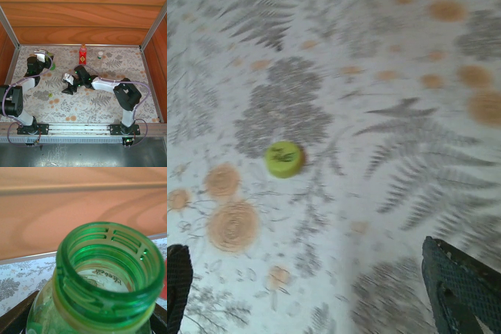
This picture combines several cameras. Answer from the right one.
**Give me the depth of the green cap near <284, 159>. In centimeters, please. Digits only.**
23.1

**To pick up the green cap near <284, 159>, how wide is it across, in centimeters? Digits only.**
3.2

